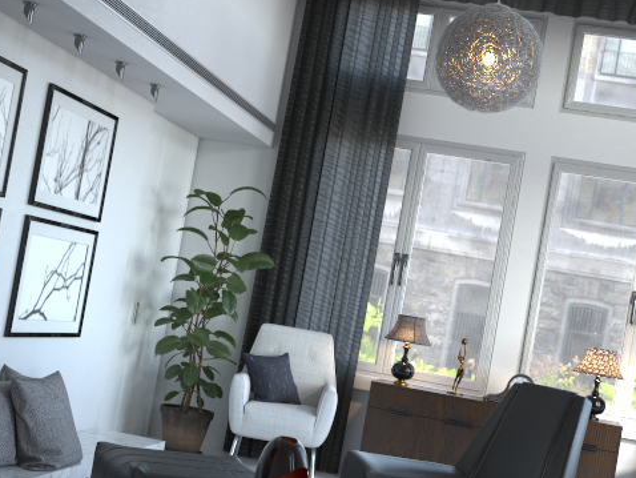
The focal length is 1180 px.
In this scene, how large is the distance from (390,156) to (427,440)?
5.61ft

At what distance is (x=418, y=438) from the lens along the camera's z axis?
258 inches

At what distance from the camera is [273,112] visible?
722 cm

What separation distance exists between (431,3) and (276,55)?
1.03m

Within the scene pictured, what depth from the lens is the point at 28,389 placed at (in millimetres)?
4721

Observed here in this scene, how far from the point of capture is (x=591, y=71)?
7.06 meters

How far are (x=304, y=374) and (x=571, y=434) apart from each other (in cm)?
255

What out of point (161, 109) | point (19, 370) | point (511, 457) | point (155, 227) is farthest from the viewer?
point (155, 227)

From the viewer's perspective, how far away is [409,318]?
21.9ft

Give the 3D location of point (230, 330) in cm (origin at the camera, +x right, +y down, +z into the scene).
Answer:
(-54, 57, 732)

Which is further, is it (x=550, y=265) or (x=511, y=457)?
(x=550, y=265)

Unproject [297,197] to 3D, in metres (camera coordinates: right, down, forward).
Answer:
(-0.12, -0.25, 7.15)

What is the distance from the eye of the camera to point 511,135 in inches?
279

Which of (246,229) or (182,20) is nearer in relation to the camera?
(182,20)

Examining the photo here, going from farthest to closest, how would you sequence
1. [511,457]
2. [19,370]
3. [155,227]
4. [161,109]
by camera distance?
[155,227], [161,109], [19,370], [511,457]

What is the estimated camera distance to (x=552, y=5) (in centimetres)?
691

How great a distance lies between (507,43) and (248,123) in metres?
1.83

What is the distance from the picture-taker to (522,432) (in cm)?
475

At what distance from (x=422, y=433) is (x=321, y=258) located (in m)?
1.24

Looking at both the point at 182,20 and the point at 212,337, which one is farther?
the point at 212,337

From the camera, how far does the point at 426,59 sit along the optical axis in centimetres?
723

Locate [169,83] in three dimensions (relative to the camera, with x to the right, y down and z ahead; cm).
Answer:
(-69, -72, 552)

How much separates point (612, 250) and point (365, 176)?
153cm
